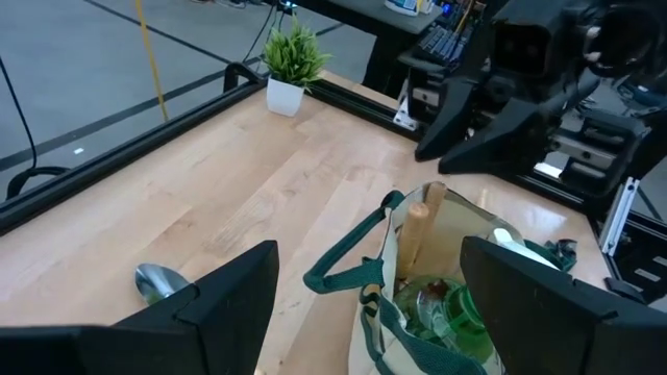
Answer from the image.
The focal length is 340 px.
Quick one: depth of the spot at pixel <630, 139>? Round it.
Somewhere near 0.21 m.
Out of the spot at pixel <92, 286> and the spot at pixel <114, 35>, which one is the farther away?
The spot at pixel <114, 35> is further away.
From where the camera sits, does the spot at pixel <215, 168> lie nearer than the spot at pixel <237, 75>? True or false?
true
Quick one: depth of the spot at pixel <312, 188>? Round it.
Roughly 0.52 m from the viewpoint.
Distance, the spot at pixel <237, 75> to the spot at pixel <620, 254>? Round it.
It's about 0.88 m.
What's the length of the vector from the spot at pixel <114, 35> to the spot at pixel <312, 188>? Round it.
I get 3.10 m.
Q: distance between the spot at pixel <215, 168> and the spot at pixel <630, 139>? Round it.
I'd say 0.46 m.
